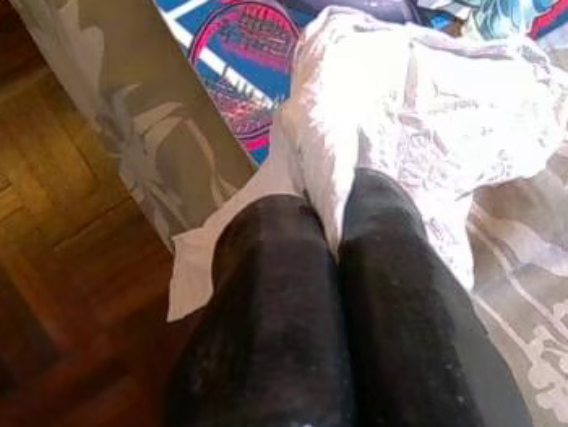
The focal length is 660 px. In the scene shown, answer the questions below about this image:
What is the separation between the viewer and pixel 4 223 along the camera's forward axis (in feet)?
2.327

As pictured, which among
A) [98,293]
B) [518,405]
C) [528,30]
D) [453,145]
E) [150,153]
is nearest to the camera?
[518,405]

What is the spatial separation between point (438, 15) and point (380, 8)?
0.015m

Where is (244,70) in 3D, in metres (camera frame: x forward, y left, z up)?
(0.178, 0.011, 0.038)

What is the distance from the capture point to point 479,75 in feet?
0.460

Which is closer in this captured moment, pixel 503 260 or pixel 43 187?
pixel 503 260

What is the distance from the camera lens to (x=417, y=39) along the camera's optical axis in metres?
0.134

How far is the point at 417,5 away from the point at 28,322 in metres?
0.634

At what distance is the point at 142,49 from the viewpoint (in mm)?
198

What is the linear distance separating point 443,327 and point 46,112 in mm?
720

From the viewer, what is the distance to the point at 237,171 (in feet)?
0.625

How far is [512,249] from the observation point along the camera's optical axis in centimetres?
18.0

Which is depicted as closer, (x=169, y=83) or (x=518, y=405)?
(x=518, y=405)

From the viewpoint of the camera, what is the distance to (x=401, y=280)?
65 mm

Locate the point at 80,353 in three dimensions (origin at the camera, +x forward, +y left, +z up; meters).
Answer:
(0.694, 0.218, -0.150)

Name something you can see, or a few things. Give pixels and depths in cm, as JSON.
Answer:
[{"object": "crumpled white tissue", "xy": [427, 120], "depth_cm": 12.5}]

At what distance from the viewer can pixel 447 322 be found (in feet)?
0.198

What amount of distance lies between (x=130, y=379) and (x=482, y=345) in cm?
67.4
